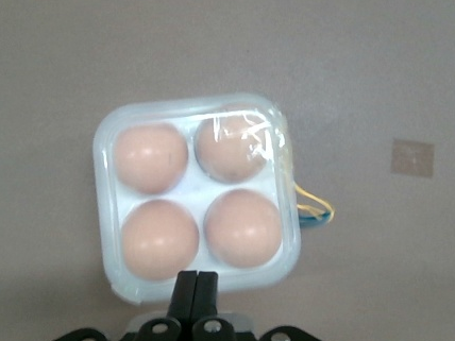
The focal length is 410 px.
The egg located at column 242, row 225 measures 4 cm across.
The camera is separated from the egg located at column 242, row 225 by 21 cm.
